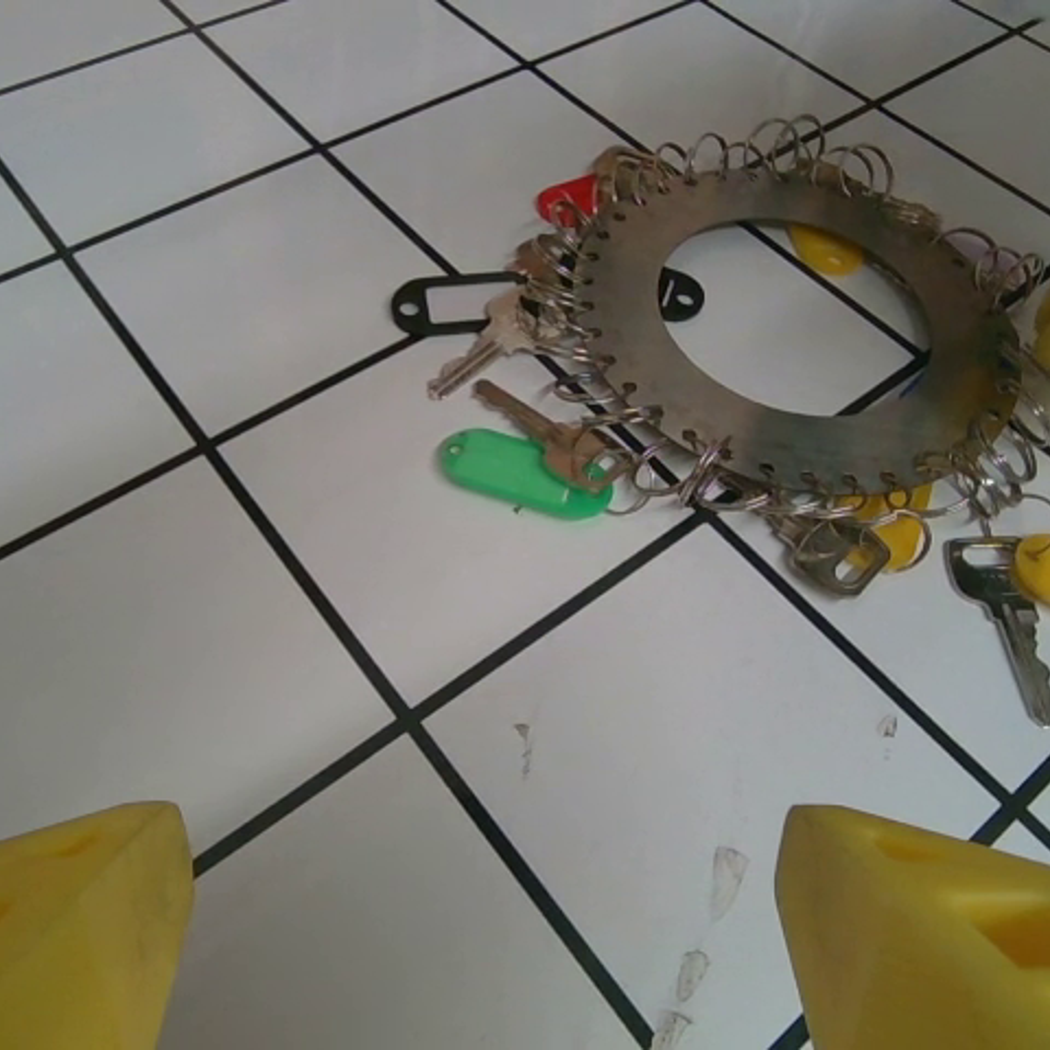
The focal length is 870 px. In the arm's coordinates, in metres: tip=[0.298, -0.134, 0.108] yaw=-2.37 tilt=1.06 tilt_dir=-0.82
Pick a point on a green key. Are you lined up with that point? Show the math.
Green key: at (499, 464)
Spot straight below the gripper: (464, 972)
Gap right in the image ≈ 0.008 m
Gap up in the image ≈ 0.126 m
Image right, in the arm's axes = (cos(yaw), sin(yaw)) = (cos(-2.37), sin(-2.37)) = (-0.717, -0.697)
Image up, in the arm's axes = (-sin(yaw), cos(yaw)) = (0.697, -0.717)
Move = gap right · image right + gap up · image up = 0.008 · (-0.717, -0.697) + 0.126 · (0.697, -0.717) = (0.082, -0.096) m
Target = tip + move = (0.298, -0.134) + (0.082, -0.096) = (0.380, -0.230) m
Distance to move = √(0.082² + (-0.096)²) = 0.126 m
Lined up (within 0.02 m)? 0.126 ≥ 0.02, so no
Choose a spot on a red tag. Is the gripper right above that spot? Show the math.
Red tag: at (580, 191)
Spot straight below the gripper: (464, 972)
Gap right in the image ≈ 0.039 m
Gap up in the image ≈ 0.249 m
Image right, in the arm's axes = (cos(yaw), sin(yaw)) = (cos(-2.37), sin(-2.37)) = (-0.717, -0.697)
Image up, in the arm's axes = (-sin(yaw), cos(yaw)) = (0.697, -0.717)
Move = gap right · image right + gap up · image up = 0.039 · (-0.717, -0.697) + 0.249 · (0.697, -0.717) = (0.146, -0.206) m
Target = tip + move = (0.298, -0.134) + (0.146, -0.206) = (0.444, -0.340) m
Distance to move = √(0.146² + (-0.206)²) = 0.252 m
Lined up (within 0.02 m)? 0.252 ≥ 0.02, so no
